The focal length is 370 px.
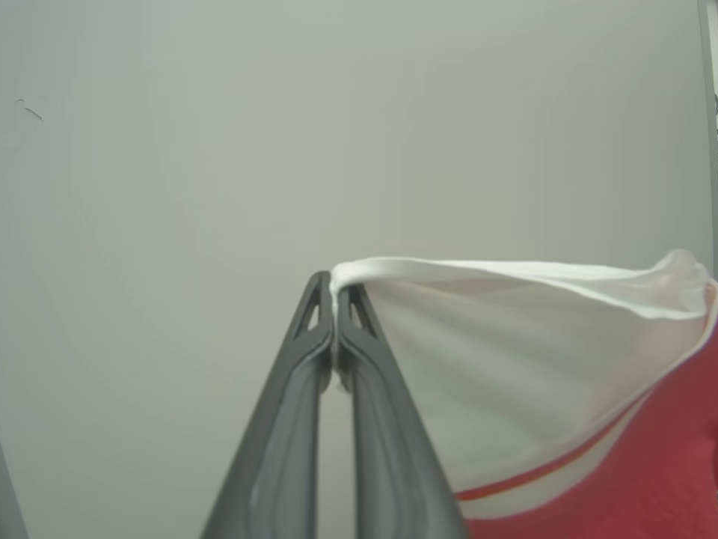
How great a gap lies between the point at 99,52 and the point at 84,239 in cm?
16.6

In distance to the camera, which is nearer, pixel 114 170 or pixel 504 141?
pixel 114 170

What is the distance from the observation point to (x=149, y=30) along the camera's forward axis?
11.48 inches

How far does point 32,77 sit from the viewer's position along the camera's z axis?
0.272m

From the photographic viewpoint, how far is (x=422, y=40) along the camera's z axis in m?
0.353

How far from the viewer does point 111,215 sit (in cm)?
30.4

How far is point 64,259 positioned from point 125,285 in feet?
0.192

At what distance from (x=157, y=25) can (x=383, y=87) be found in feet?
0.693

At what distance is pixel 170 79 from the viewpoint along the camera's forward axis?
0.297m

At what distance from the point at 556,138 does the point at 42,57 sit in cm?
50.5

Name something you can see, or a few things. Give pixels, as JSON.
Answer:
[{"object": "white sleeve", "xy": [513, 360]}]

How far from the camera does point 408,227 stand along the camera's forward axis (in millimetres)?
386

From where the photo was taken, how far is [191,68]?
0.300 metres

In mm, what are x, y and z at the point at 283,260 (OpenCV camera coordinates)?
(-74, -9, 354)

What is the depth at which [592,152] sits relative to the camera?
430mm

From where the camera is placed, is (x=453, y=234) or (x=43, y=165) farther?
(x=453, y=234)

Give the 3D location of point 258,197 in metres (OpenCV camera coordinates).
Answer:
(-0.094, -0.068, 0.330)
